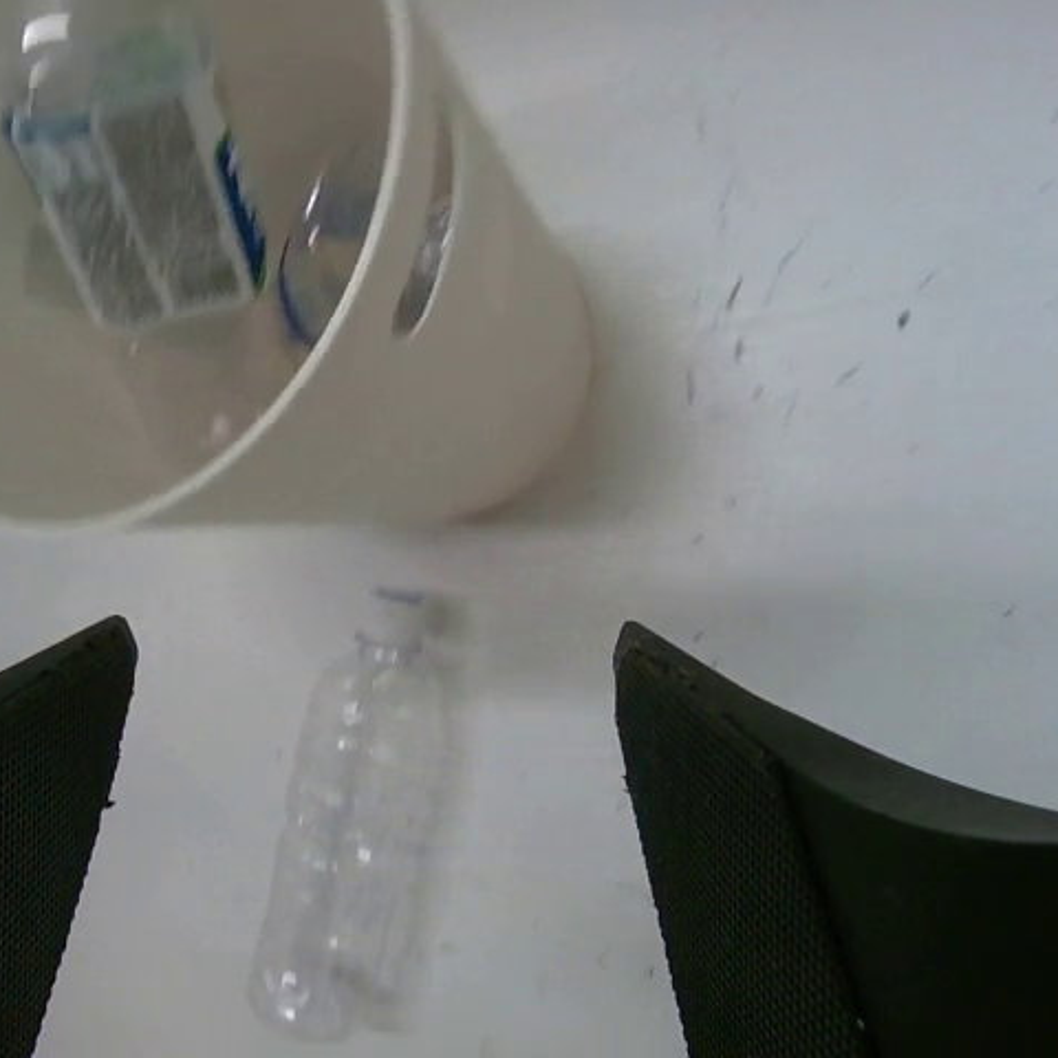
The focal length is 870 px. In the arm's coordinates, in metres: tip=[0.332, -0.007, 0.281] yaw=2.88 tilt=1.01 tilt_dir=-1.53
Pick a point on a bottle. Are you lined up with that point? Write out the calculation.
Bottle: at (342, 931)
Spot straight below the gripper: (649, 612)
Error right in the picture ≈ -0.161 m
Error up in the picture ≈ -0.172 m
Picture right, in the arm's axes = (cos(yaw), sin(yaw)) = (cos(2.88), sin(2.88)) = (-0.966, 0.259)
Picture up, in the arm's axes = (-sin(yaw), cos(yaw)) = (-0.259, -0.966)
Move = error right * picture right + error up * picture up = -0.161 * (-0.966, 0.259) + (-0.172) * (-0.259, -0.966) = (0.200, 0.124) m
New position = tip + move = (0.332, -0.007) + (0.200, 0.124) = (0.532, 0.117) m
Length of the move = sqrt(0.200^2 + 0.124^2) = 0.235 m
Lined up (within 0.02 m)? 0.235 >= 0.02, so no
